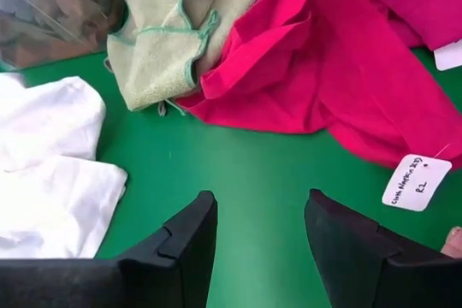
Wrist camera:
To aim at the red towel at (352, 77), where should the TCP go, across and up or down? Use a full sentence. Answer: To face the red towel at (352, 77) head-on, the hand should translate 0.098 m right and 0.038 m up.
0.08 m forward along the gripper axis — would that still leave it short of the red towel at (352, 77)? (Y/N) Answer: Y
